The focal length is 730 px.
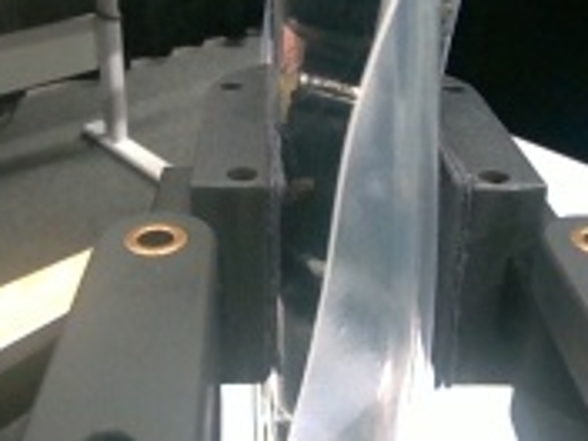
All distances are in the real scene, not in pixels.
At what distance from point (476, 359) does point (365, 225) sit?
0.024 meters

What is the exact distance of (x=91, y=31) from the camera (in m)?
1.896

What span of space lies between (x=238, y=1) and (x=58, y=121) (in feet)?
2.986

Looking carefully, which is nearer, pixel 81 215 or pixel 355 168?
pixel 355 168

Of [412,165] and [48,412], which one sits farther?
[412,165]

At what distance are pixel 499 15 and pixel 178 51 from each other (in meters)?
1.637

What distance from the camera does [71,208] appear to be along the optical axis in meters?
1.828

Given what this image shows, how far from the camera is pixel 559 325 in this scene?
0.073m

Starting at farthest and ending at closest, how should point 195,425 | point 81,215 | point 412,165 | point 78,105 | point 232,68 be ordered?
1. point 232,68
2. point 78,105
3. point 81,215
4. point 412,165
5. point 195,425

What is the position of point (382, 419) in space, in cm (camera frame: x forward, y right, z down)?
(8.8, 1.0, 2.3)

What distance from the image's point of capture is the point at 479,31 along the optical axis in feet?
4.741

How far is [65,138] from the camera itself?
213.7 cm

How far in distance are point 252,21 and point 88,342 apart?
2.907 m

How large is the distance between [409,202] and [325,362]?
0.022m

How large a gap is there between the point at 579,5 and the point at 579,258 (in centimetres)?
130.1

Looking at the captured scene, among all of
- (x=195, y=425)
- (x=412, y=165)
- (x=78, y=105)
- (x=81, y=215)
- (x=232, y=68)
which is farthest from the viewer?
(x=232, y=68)

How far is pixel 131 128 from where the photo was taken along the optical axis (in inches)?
86.16

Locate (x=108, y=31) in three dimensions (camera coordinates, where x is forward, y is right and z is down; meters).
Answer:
(1.868, -0.489, -0.498)

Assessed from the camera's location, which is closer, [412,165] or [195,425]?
[195,425]

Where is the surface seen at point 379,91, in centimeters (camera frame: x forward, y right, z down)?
(7.6, 0.9, -1.4)

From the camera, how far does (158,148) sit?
2085 mm

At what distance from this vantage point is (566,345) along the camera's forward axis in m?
0.071

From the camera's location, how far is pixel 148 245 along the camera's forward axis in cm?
7.8
